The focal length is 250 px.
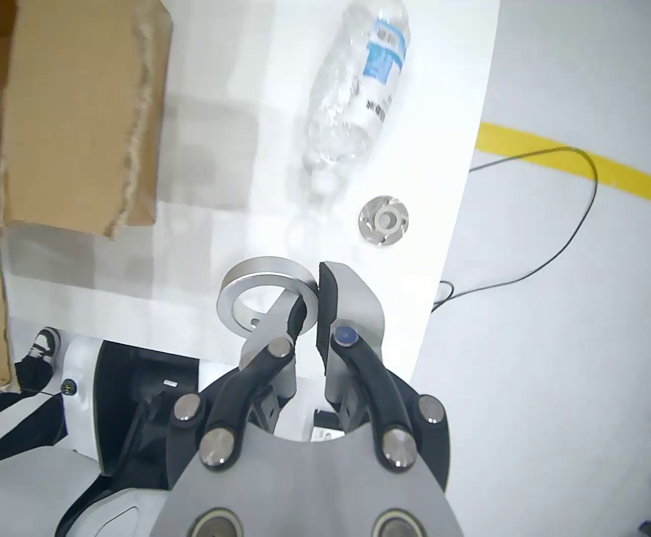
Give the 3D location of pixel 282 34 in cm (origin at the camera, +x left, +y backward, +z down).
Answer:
(4.5, -25.9, -26.0)

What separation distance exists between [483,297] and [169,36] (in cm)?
110.2

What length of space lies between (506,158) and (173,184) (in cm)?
106.7

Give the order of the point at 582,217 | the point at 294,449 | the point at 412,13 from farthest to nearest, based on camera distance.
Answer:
the point at 582,217 > the point at 412,13 > the point at 294,449

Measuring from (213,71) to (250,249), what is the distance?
0.210 metres

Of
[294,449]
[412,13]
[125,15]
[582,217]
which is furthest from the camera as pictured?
[582,217]

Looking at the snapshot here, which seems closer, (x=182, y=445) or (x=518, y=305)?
(x=182, y=445)

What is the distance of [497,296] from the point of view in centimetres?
92.5

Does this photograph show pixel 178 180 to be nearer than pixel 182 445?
No

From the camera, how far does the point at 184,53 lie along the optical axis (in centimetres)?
26.4

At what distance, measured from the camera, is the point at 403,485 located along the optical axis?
52 mm

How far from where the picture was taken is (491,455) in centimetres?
101.9

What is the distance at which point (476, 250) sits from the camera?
0.902m

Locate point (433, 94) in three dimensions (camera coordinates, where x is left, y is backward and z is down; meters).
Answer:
(-0.126, -0.267, -0.196)

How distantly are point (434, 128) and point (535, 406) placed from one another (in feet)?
4.231

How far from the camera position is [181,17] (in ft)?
0.843

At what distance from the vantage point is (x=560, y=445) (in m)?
1.021

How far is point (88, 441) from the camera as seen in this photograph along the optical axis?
622mm

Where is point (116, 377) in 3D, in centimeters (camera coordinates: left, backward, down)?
(56.9, -65.5, 30.5)

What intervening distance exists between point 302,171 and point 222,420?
26.8 centimetres

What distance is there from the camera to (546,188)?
87.3 centimetres

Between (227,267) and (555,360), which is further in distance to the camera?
(555,360)

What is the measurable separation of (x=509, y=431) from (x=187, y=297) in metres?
1.361
